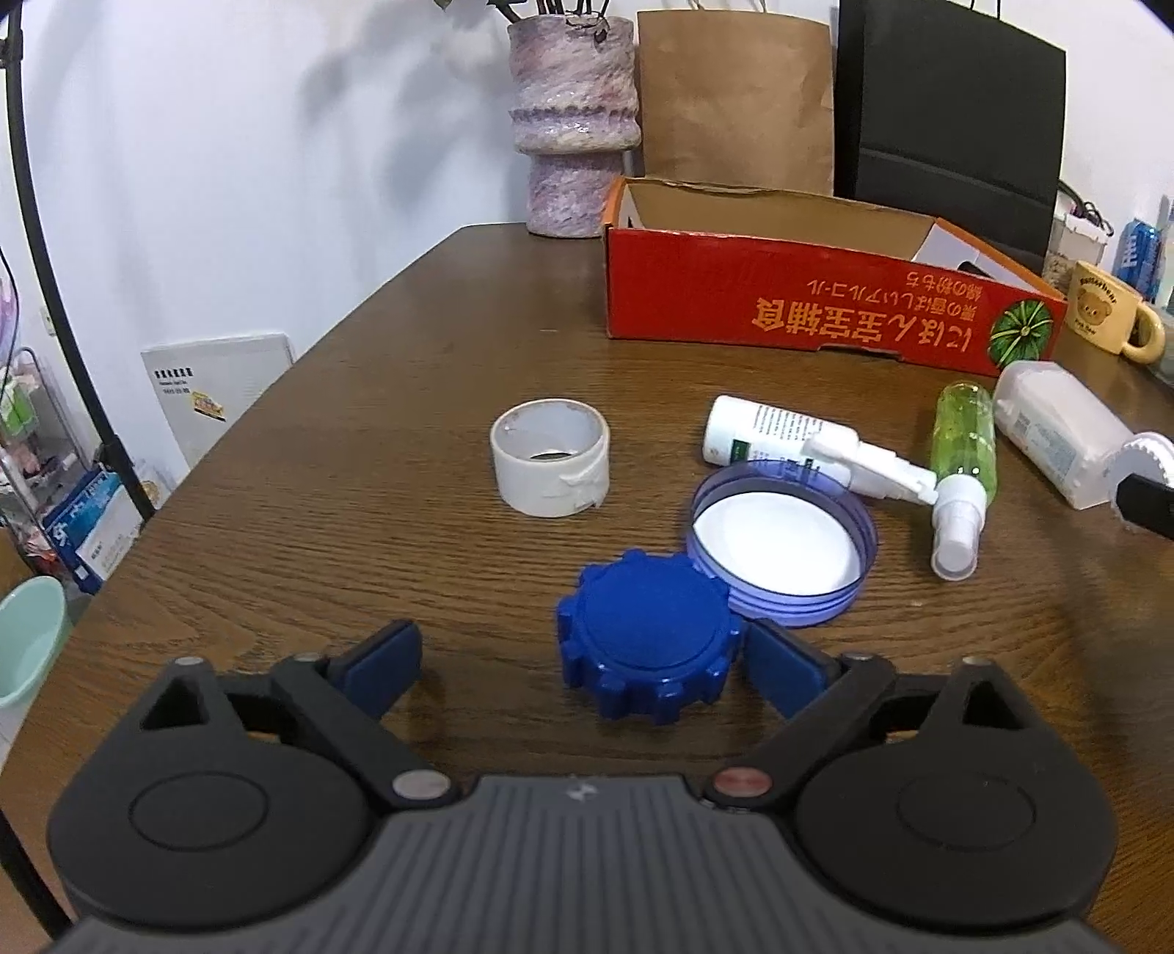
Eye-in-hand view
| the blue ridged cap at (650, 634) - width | 5.1 cm |
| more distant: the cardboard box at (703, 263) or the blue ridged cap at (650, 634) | The cardboard box |
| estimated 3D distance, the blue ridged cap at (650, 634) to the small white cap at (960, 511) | 12.5 cm |
